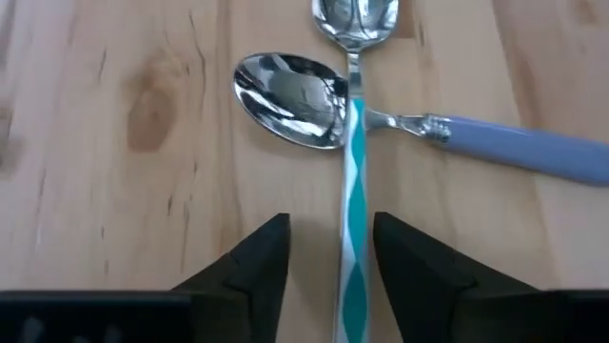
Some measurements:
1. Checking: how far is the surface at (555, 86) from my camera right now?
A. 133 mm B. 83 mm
A.
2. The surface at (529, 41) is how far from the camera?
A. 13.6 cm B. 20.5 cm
A.
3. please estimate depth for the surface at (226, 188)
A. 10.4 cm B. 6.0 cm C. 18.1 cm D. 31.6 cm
A.
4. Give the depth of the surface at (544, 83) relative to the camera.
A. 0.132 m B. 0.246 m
A.
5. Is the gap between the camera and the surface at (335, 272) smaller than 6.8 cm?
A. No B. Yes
A.
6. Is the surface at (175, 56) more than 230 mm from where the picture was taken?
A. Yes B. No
B.
